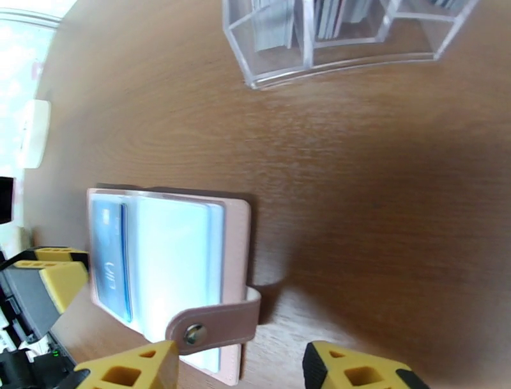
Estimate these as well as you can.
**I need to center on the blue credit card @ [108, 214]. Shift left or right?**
Left

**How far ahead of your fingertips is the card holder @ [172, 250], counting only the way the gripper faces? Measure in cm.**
Around 6.6 cm

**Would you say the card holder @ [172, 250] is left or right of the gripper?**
Left

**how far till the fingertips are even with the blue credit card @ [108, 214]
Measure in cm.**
Around 10.1 cm

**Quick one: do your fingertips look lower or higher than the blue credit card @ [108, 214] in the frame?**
Lower

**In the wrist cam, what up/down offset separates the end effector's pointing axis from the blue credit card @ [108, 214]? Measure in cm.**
Up by 0.1 cm

